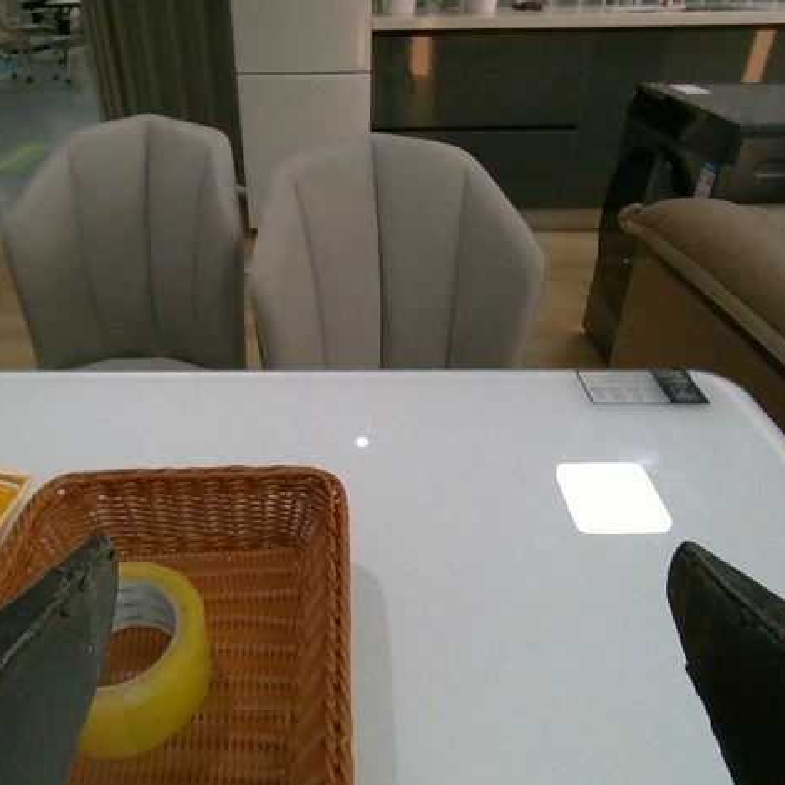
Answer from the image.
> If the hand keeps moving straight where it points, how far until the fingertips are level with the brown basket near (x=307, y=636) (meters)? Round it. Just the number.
0.25
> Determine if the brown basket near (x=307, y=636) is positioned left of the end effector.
yes
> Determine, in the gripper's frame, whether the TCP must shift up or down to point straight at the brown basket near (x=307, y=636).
down
